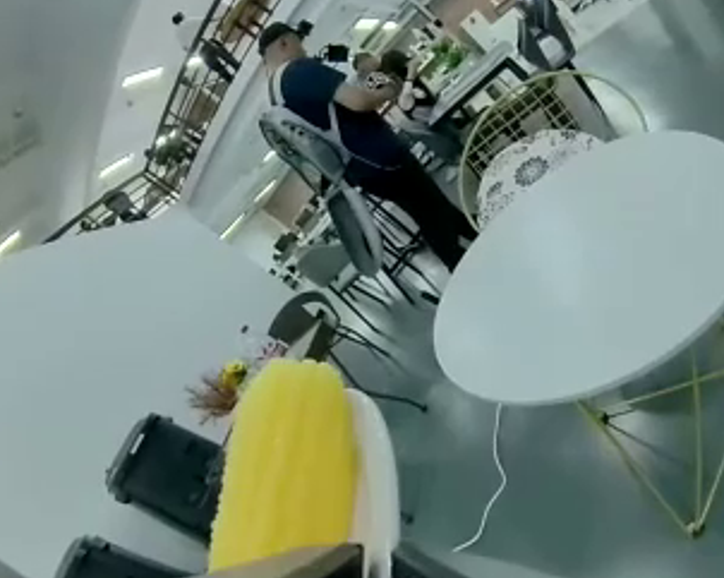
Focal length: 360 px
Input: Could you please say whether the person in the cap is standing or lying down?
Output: Standing
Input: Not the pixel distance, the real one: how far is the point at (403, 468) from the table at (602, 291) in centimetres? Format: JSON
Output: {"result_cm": 132}
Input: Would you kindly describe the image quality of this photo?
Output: Somewhat blurry and low resolution
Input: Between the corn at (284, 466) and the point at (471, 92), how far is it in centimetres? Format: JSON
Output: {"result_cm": 229}
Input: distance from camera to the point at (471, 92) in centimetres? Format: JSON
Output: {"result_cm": 197}
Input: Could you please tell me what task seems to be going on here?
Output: The gripper seems to be holding or moving a yellow toy-like corn cob.
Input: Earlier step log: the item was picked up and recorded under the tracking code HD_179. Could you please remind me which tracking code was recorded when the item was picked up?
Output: The recorded tracking code was HD_179.
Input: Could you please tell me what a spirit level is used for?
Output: Checking whether a surface is level or plumb
